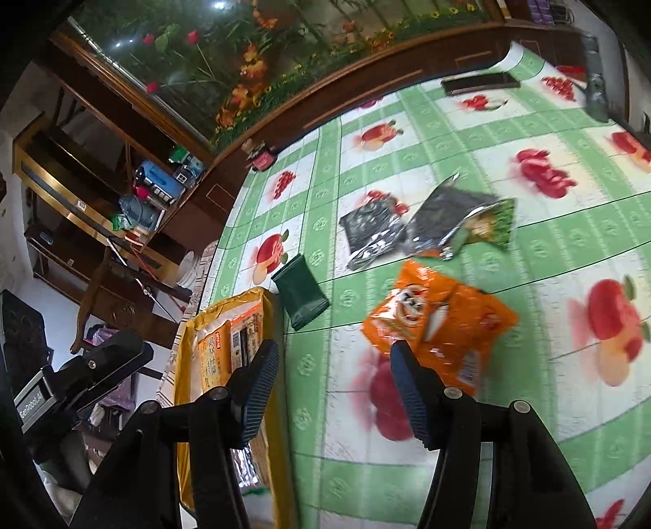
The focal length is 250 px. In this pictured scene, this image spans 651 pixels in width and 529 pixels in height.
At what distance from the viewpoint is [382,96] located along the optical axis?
1.461 ft

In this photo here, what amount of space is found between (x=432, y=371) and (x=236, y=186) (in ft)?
5.124

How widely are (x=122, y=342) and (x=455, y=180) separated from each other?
1.124ft

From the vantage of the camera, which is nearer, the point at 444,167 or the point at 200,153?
the point at 444,167

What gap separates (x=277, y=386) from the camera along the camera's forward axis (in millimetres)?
243

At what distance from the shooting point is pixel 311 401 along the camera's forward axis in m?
0.230

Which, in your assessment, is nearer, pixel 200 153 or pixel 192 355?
pixel 192 355

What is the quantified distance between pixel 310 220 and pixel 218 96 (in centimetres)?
119.4

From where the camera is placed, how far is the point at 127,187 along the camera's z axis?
137.6 centimetres

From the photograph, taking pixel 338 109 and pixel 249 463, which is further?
pixel 338 109

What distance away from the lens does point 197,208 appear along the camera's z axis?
131.2cm

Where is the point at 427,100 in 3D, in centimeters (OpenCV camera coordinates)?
(18.1, -34.4, 36.4)

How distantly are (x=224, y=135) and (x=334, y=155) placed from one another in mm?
1103

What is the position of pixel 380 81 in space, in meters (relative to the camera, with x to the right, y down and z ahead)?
(0.228, -0.937, 0.891)

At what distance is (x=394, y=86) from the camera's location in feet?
2.966

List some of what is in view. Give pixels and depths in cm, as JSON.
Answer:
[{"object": "orange bag", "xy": [440, 321], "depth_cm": 18.4}]

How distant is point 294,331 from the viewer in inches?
11.22

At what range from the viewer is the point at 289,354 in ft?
0.896
